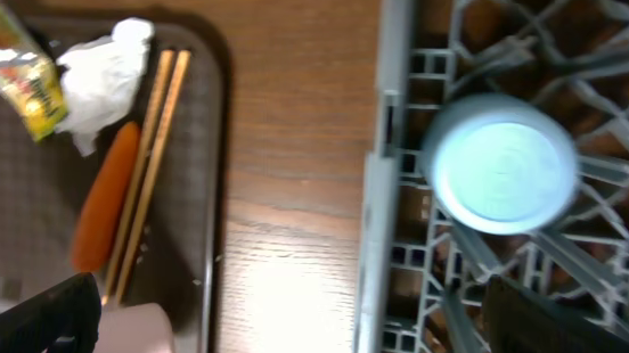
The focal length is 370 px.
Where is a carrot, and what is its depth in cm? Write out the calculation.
Location: (92, 239)
Edge pixels: (90, 192), (122, 201)
Size in the image = sqrt((122 - 90)^2 + (201 - 192)^2) = 33 px
Actual size: about 2.6 cm
Depth = focal length * actual size / size in the image = 370 * 2.6 / 33 = 29.2 cm
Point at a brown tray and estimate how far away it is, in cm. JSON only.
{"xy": [11, 182], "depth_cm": 35.1}
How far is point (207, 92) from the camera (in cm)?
29.1
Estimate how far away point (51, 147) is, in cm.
33.4
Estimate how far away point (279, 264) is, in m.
0.304
